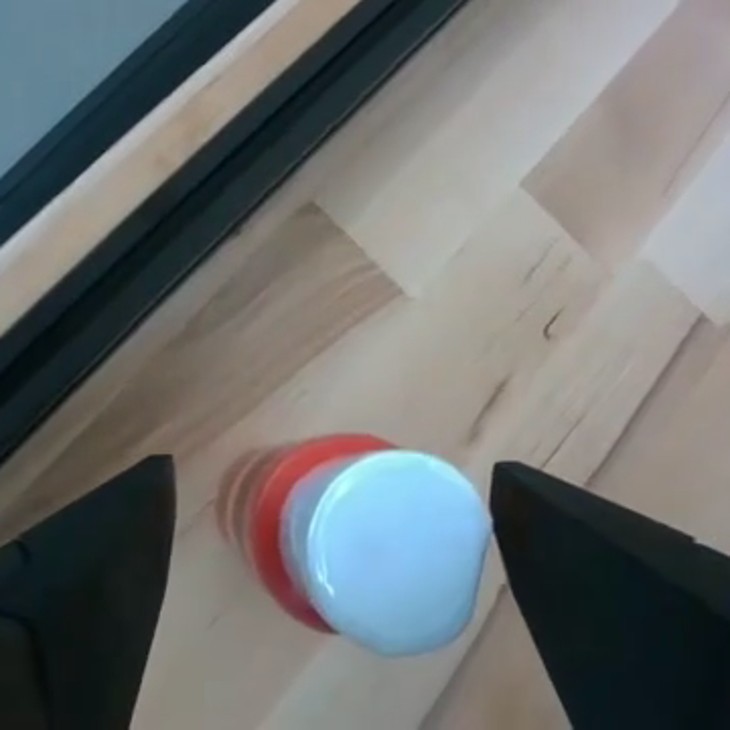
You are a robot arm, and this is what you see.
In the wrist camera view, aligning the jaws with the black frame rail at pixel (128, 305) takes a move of 1.9 in to the left and 0.5 in up.
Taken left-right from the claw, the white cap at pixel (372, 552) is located 0.1 in to the right.
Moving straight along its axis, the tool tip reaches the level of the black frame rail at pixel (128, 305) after 2.7 in.
